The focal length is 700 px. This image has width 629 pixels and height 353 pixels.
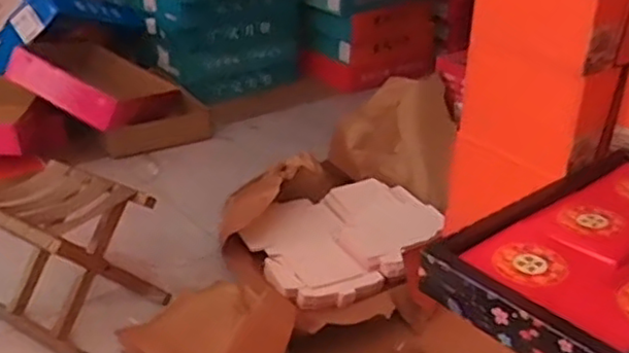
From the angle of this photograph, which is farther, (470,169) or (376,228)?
(376,228)

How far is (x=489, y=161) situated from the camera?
1.29 metres

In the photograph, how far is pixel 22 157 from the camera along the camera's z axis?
1.99 meters

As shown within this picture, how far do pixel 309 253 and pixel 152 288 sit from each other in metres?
0.35

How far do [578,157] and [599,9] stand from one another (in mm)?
246

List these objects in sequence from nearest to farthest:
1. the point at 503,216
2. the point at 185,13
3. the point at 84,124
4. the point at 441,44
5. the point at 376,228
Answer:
the point at 503,216, the point at 376,228, the point at 84,124, the point at 185,13, the point at 441,44

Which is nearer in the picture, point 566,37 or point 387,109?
point 566,37

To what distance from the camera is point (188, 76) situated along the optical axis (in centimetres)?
261.7

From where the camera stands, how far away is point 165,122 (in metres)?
2.14

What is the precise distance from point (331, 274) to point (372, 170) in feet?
1.55

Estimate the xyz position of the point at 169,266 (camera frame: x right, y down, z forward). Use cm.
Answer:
(-34.4, 21.4, 165.7)

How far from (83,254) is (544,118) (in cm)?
87.8

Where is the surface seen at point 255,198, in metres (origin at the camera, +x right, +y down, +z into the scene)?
(-0.138, 0.051, 1.628)

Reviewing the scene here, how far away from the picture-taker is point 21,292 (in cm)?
142.2

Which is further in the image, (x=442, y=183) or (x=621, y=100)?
(x=442, y=183)

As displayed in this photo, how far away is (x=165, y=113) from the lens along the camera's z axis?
2141 mm

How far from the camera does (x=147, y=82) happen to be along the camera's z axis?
2560 mm

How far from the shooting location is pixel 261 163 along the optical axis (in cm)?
224.1

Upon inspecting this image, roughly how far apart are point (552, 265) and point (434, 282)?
130 mm

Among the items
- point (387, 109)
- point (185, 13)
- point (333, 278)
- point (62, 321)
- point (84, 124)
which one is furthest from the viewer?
point (185, 13)

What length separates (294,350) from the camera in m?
1.31

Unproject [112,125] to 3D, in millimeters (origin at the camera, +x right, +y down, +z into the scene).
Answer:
(-583, -148, 2042)

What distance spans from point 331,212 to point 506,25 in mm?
651
